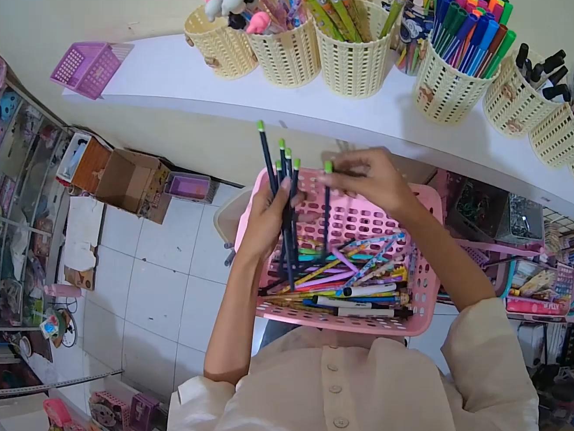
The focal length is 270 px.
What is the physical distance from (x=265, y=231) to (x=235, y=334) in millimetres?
142

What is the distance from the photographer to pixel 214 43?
273mm

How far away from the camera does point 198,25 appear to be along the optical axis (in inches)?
11.47

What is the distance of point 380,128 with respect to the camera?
29.6 centimetres

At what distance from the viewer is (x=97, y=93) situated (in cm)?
41.4

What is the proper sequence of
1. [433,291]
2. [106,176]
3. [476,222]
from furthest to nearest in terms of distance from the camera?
[106,176] > [476,222] > [433,291]

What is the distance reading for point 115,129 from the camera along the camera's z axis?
1.40m

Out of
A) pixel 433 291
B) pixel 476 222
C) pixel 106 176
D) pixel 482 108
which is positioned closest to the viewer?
pixel 482 108

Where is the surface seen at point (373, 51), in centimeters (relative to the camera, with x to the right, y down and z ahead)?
(8.5, -16.4, 22.2)

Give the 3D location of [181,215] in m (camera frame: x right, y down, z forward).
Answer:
(-0.605, 0.004, 1.456)

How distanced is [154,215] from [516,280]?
1.63 m

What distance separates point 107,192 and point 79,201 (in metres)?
0.40

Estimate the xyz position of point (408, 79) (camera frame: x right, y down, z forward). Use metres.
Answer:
(0.162, -0.181, 0.300)

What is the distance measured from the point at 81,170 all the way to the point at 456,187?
2051 millimetres

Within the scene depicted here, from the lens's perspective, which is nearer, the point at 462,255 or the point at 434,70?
the point at 434,70

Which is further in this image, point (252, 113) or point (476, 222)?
point (476, 222)

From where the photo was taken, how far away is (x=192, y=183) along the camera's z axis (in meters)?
1.42

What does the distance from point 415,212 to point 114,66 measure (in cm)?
61.1

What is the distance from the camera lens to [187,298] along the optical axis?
131.8cm

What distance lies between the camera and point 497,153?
258 millimetres

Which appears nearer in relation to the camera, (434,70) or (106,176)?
(434,70)

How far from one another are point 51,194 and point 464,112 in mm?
2262

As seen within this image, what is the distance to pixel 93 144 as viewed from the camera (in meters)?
1.45
